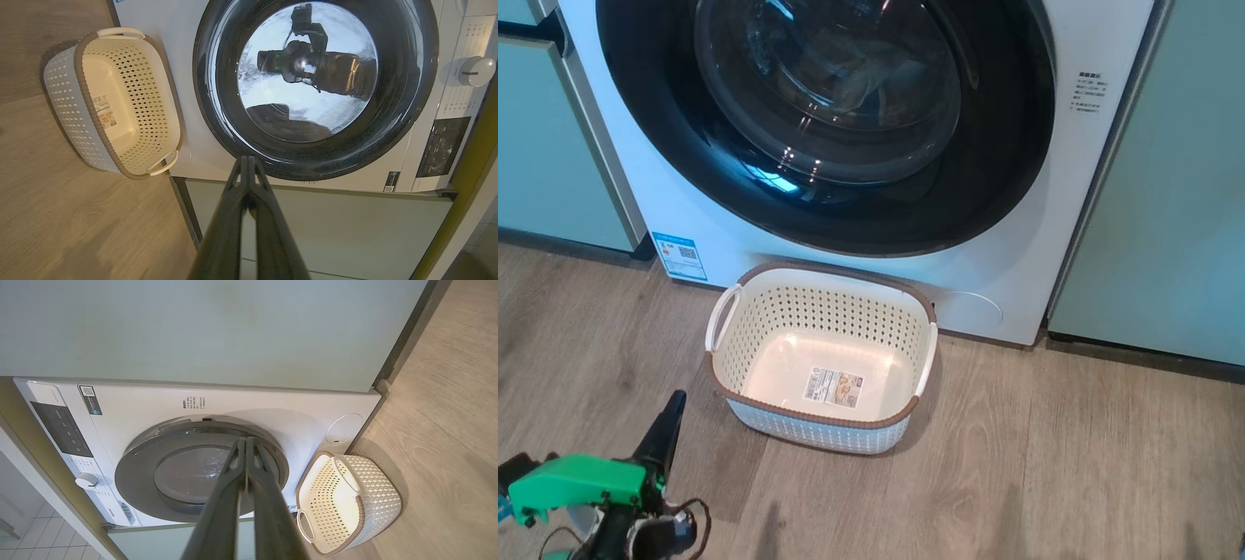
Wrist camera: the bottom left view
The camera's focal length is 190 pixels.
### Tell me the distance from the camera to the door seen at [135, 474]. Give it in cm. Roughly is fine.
approx. 45 cm

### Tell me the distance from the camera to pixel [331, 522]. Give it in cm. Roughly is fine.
approx. 62 cm

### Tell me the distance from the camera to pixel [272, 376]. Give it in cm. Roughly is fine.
approx. 39 cm

